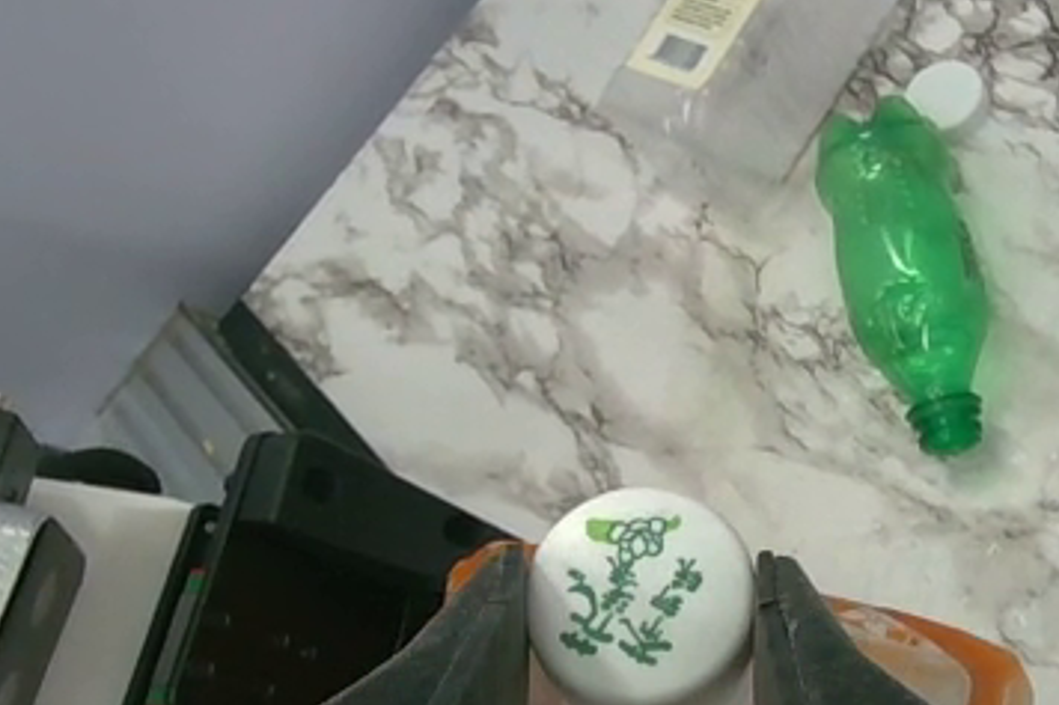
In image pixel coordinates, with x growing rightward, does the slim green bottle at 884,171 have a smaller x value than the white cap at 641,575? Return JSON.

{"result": "no"}

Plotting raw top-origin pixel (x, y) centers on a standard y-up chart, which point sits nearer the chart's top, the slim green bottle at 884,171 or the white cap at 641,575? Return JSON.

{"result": "the white cap"}

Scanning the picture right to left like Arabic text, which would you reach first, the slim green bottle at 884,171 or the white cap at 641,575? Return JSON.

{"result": "the slim green bottle"}

